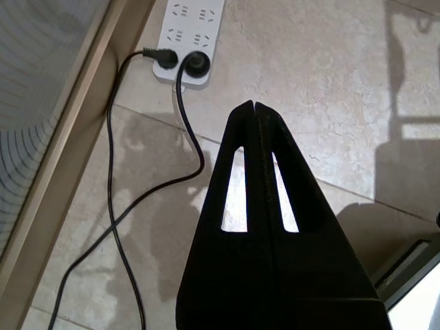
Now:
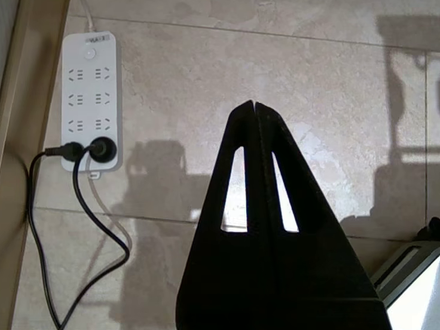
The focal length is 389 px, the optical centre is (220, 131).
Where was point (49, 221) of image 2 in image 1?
[125, 121]
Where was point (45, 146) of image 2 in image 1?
[140, 47]
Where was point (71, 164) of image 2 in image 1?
[163, 70]
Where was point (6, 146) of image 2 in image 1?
[114, 32]
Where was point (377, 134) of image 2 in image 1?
out of view
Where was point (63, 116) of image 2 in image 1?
[164, 23]
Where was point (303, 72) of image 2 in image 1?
[407, 43]
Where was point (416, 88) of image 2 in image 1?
out of view
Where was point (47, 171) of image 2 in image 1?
[135, 72]
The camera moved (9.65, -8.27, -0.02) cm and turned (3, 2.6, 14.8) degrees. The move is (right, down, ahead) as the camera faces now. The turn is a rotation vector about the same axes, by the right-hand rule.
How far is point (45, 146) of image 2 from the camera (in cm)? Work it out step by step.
Match in image 1: (140, 47)
Lens distortion: small
Corrected for the turn = (140, 47) rotated by (-3, -2.6, -14.8) degrees = (106, 92)
Shift in x = 106 − 45 = 61 px
Pixels from centre = 106 − 220 = -114 px
Depth = (focal length × move right − pixels from centre × move ahead) / shift = (389 × 9.65 − (-114) × (-0.02)) / 61 = (3753.85 − 2.28) / 61 = 3751.57 / 61 = 61.5 cm
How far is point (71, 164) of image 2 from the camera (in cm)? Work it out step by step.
Match in image 1: (163, 70)
Lens distortion: small
Corrected for the turn = (163, 70) rotated by (-3, -2.6, -14.8) degrees = (134, 109)
Shift in x = 134 − 71 = 63 px
Pixels from centre = 134 − 220 = -86 px
Depth = (focal length × move right − pixels from centre × move ahead) / shift = (389 × 9.65 − (-86) × (-0.02)) / 63 = (3753.85 − 1.72) / 63 = 3752.13 / 63 = 59.6 cm
